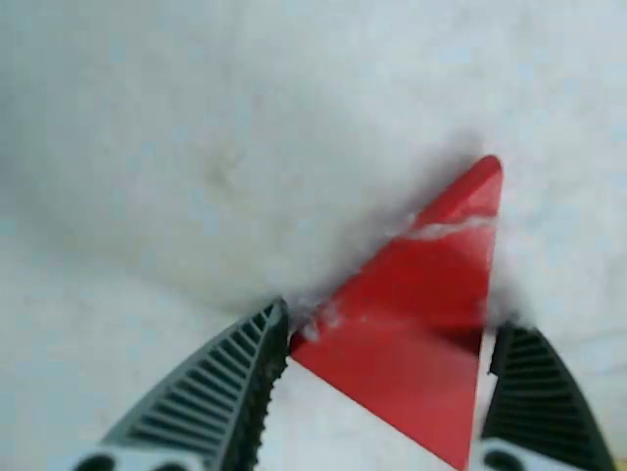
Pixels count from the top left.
Question: What's the z-distance of the spot at (324, 441) from the camera? [m]
Answer: 0.140 metres

Question: What's the z-distance of the spot at (485, 69) from the camera? [m]
Answer: 0.091 metres

Question: Give the 3D distance separating the spot at (474, 270) and the red triangle @ (431, 285). [m]
Answer: 0.011 metres

Question: The red triangle @ (431, 285) is how far from the camera? [m]
Answer: 0.111 metres

Question: Pick the farther one: the spot at (485, 33) or the spot at (481, 278).
Answer: the spot at (481, 278)

Question: Looking at this photo, what's the depth of the spot at (490, 297)? [m]
Answer: 0.114 metres

